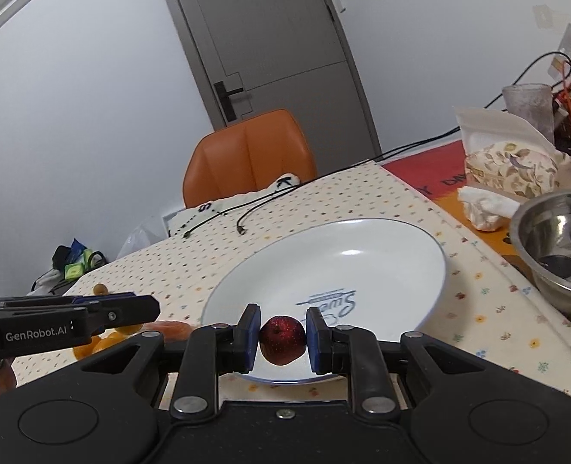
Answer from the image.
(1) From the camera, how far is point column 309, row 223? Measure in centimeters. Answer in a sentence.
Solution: Relative to the camera, point column 309, row 223 sits at a depth of 47 centimeters.
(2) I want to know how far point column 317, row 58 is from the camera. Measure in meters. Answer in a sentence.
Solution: Along the camera's viewing axis, point column 317, row 58 is 1.66 meters out.
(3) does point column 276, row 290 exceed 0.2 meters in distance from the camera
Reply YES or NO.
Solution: YES
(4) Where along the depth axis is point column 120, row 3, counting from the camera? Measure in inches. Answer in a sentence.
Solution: The z-distance from the camera to point column 120, row 3 is 54 inches.
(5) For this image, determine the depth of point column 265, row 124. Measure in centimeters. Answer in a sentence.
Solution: Looking through the camera, point column 265, row 124 is about 101 centimeters away.
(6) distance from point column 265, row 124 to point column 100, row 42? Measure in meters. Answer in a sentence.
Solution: The direct distance between point column 265, row 124 and point column 100, row 42 works out to 1.38 meters.
